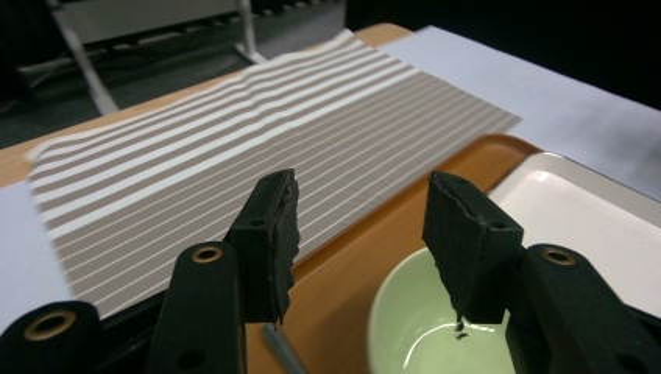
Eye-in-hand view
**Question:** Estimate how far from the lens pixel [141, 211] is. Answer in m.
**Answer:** The camera sees pixel [141, 211] at a depth of 0.280 m.

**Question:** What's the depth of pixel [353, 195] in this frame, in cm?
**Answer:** Pixel [353, 195] lies at roughly 30.1 cm from the camera.

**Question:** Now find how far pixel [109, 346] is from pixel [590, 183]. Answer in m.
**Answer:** The real-world distance between pixel [590, 183] and pixel [109, 346] is approximately 0.375 m.

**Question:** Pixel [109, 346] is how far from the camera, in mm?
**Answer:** Pixel [109, 346] lies at roughly 60 mm from the camera.

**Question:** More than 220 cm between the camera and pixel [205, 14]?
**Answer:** No.

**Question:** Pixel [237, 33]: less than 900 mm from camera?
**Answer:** No.

